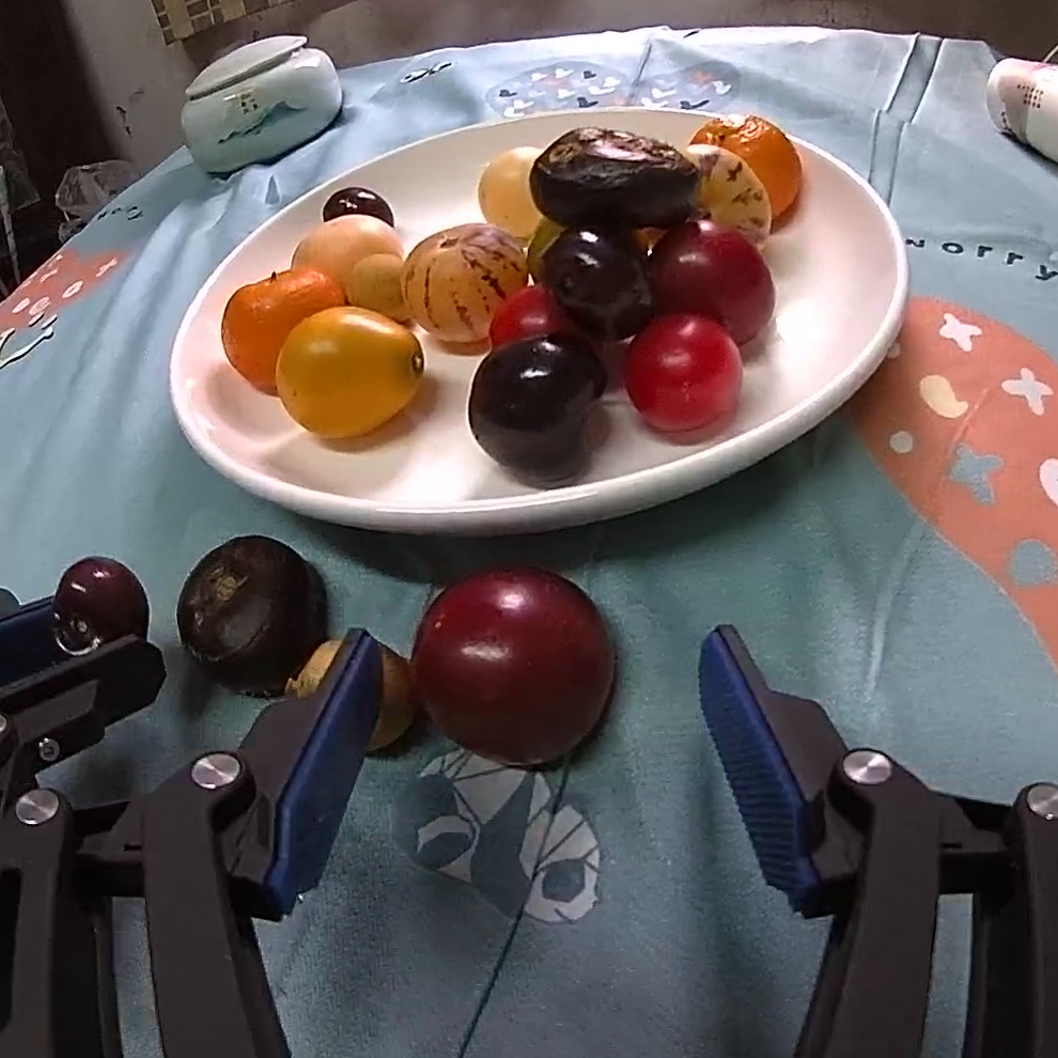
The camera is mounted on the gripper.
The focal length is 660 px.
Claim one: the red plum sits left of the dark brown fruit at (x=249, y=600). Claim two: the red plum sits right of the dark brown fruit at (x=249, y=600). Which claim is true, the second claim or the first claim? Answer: The second claim
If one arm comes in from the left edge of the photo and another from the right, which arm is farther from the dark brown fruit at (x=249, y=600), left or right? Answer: Right
